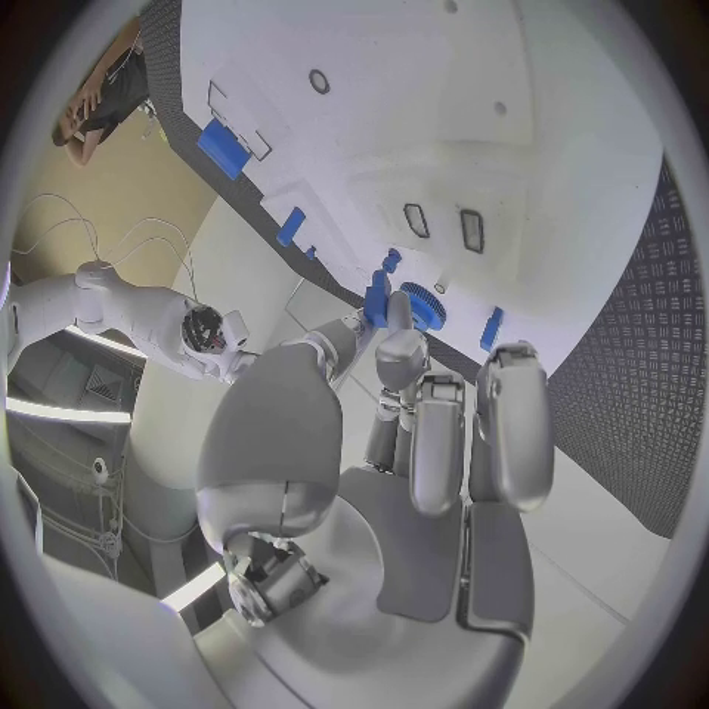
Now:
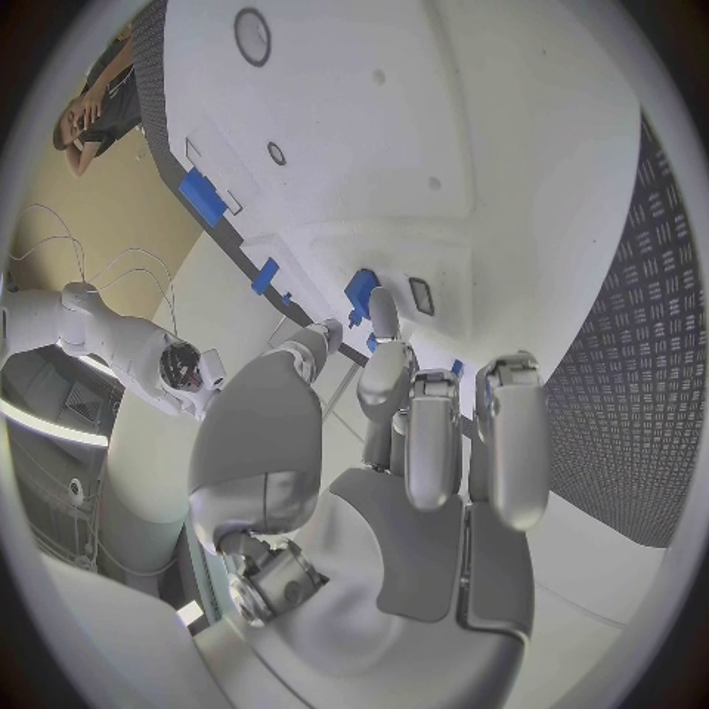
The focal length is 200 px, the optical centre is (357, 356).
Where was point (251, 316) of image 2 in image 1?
[270, 280]
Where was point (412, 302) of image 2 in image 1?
[461, 238]
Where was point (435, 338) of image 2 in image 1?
[476, 283]
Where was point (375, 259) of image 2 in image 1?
[423, 191]
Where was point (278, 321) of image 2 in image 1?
[297, 282]
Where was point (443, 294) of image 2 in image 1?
[496, 229]
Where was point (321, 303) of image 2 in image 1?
[349, 256]
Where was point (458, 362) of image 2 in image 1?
[498, 310]
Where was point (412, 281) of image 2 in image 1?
[464, 213]
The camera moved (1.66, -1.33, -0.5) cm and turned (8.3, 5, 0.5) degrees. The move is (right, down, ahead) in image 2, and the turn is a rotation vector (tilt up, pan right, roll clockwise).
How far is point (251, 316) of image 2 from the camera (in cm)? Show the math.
Same point in image 1: (270, 280)
Lens distortion: too large to triangulate
Depth: about 142.2 cm
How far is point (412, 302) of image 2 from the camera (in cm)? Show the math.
Same point in image 1: (461, 238)
Lens distortion: too large to triangulate
Depth: about 11.5 cm
